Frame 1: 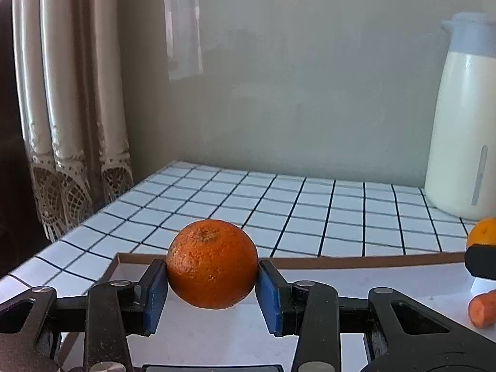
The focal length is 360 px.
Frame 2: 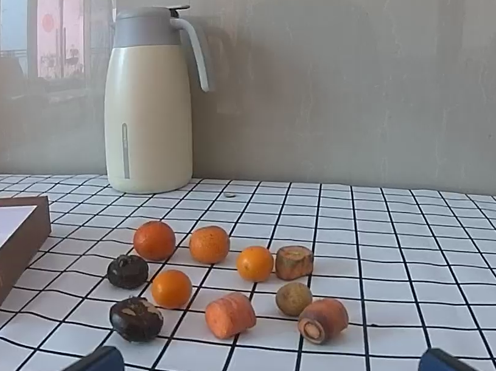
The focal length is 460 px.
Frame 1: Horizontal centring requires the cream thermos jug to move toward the left.
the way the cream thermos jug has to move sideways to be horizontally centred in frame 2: right.
